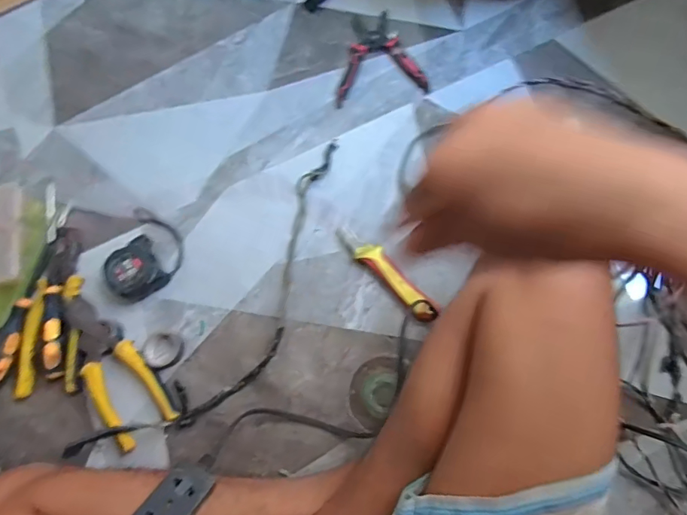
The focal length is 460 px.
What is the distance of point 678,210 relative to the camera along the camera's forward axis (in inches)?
6.34

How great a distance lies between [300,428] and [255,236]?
25.3cm

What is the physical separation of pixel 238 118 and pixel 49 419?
0.46 meters

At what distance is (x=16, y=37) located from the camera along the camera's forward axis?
80.7cm

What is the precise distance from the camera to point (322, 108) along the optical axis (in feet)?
2.22

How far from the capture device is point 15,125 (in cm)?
74.8

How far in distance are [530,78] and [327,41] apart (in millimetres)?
315

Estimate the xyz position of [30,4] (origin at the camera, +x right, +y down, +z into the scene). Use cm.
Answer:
(-51.7, -42.4, 82.6)

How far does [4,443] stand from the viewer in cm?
61.5

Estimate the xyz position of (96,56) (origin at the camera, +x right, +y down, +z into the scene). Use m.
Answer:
(-0.388, -0.321, 0.778)

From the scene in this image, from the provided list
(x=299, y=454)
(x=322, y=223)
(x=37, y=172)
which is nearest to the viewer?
(x=299, y=454)

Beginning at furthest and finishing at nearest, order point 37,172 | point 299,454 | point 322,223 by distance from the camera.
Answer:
point 37,172, point 322,223, point 299,454

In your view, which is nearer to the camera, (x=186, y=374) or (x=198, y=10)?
(x=186, y=374)

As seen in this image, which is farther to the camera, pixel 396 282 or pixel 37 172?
pixel 37 172

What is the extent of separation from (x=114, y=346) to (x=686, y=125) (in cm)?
82.7

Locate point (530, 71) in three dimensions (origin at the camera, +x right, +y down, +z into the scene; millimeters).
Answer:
(277, -275, 652)

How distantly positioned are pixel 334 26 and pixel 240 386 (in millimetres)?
544

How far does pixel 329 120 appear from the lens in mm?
674

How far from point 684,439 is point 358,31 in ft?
2.30

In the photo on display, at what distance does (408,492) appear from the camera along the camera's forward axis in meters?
0.41

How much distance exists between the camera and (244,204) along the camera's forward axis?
2.158ft

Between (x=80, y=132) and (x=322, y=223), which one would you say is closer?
(x=322, y=223)

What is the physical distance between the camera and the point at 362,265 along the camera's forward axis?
61.0 cm
